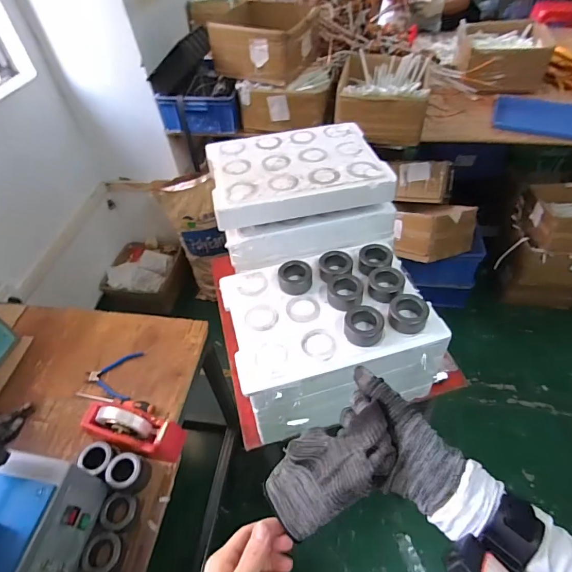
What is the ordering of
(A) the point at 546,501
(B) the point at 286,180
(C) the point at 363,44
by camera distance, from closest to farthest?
(B) the point at 286,180 → (A) the point at 546,501 → (C) the point at 363,44

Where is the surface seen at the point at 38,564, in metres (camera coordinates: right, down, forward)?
(-0.391, 0.439, 0.617)

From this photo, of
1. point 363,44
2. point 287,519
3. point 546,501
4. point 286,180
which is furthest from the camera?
point 363,44

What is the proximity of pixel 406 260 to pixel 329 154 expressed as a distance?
77.7cm

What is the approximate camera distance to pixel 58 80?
1.489 metres

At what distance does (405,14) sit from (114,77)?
4.820ft

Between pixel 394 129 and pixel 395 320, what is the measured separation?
92.6 centimetres

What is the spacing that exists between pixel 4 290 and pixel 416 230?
144.6 cm

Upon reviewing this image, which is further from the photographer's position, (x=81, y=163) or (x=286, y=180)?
(x=81, y=163)

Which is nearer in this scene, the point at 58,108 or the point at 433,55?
the point at 58,108

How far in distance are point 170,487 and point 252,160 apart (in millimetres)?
732

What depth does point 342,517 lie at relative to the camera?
4.308 feet

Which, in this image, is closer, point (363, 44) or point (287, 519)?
point (287, 519)

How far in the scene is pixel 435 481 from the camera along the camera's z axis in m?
0.340

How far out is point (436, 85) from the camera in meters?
1.606

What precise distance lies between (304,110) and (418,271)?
738 mm

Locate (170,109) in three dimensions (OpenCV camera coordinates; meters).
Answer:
(-0.442, -0.673, 1.488)

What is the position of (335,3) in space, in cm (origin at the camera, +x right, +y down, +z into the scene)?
(19.2, -108.2, 148.9)

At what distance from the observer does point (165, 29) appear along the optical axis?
4.879ft

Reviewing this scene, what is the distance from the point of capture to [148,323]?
1.092 metres

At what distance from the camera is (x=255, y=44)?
1307 millimetres

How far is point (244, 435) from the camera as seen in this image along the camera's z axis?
32.30 inches

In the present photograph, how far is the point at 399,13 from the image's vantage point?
6.592 ft
